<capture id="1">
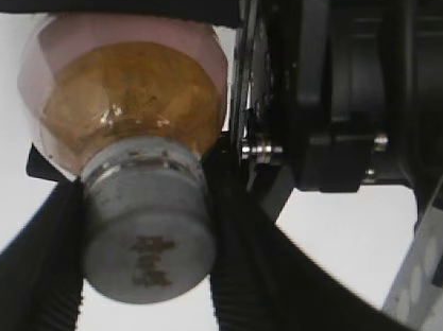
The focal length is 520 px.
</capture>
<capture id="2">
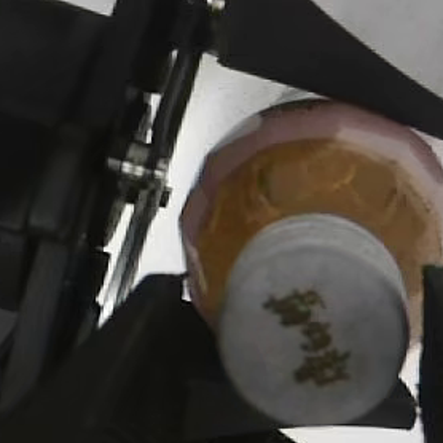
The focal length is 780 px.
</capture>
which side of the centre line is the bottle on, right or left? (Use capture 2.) Right.
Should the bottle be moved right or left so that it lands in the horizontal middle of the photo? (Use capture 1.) Right.
